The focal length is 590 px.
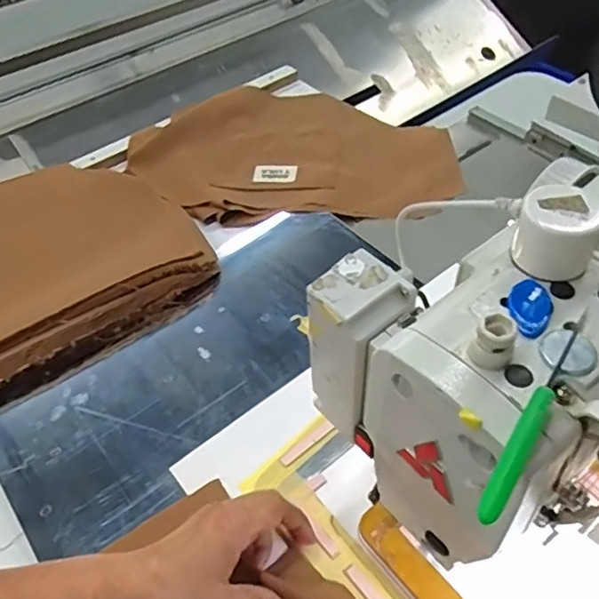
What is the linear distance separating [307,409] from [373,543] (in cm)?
13.9

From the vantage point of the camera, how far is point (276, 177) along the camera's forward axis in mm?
799

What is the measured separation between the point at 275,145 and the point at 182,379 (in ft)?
1.36

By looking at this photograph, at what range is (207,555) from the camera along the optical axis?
1.317ft

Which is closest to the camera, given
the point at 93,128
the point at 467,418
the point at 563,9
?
the point at 467,418

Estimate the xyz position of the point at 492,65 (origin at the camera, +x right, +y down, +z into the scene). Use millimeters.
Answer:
(433, -525, 1315)

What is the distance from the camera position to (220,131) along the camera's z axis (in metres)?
0.86

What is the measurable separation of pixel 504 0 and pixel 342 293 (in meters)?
1.43

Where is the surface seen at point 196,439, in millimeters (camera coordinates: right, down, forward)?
(-94, 129, 540)

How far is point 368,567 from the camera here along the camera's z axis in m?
0.46

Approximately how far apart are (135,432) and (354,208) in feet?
1.27

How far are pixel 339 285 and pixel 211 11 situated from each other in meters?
1.02

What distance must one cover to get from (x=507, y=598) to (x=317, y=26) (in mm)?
1144

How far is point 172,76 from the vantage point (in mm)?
1112

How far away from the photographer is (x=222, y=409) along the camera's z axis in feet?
1.83

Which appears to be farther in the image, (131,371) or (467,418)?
(131,371)

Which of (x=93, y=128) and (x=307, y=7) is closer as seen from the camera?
(x=93, y=128)

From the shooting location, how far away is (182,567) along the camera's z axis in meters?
0.39

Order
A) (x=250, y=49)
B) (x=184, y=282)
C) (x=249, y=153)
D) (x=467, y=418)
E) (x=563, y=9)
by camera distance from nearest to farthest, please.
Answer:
1. (x=467, y=418)
2. (x=184, y=282)
3. (x=249, y=153)
4. (x=250, y=49)
5. (x=563, y=9)

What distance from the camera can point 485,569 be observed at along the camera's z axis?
1.509 ft

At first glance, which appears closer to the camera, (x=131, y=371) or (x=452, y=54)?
(x=131, y=371)

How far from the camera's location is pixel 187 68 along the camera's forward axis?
1137 millimetres

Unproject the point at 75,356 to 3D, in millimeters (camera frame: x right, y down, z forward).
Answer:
(-232, 60, 609)
